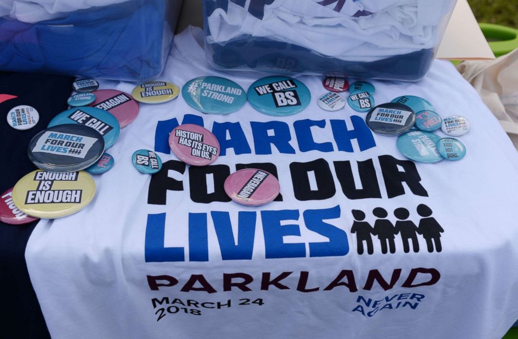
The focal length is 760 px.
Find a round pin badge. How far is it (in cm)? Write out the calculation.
Pixel: (53, 193)
Endpoints: (12, 197), (95, 190)
Apparent size = √((95 − 12)² + (197 − 190)²) = 83 px
Physical size ≈ 7.9 cm
Depth = focal length × physical size / apparent size = 760 × 7.9 / 83 = 72.3 cm
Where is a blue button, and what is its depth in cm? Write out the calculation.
Pixel: (66, 148)
Endpoints: (27, 152), (104, 144)
Apparent size = √((104 − 27)² + (152 − 144)²) = 77 px
Physical size ≈ 7.7 cm
Depth = focal length × physical size / apparent size = 760 × 7.7 / 77 = 76.0 cm
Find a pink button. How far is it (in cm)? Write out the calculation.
Pixel: (252, 186)
Endpoints: (224, 185), (280, 188)
Apparent size = √((280 − 224)² + (188 − 185)²) = 56 px
Physical size ≈ 5.5 cm
Depth = focal length × physical size / apparent size = 760 × 5.5 / 56 = 74.6 cm
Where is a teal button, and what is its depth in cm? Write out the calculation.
Pixel: (91, 122)
Endpoints: (59, 113), (120, 130)
Apparent size = √((120 − 59)² + (130 − 113)²) = 63 px
Physical size ≈ 6.6 cm
Depth = focal length × physical size / apparent size = 760 × 6.6 / 63 = 79.6 cm
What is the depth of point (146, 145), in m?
0.79
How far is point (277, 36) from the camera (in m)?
0.82
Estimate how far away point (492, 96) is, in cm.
97.7
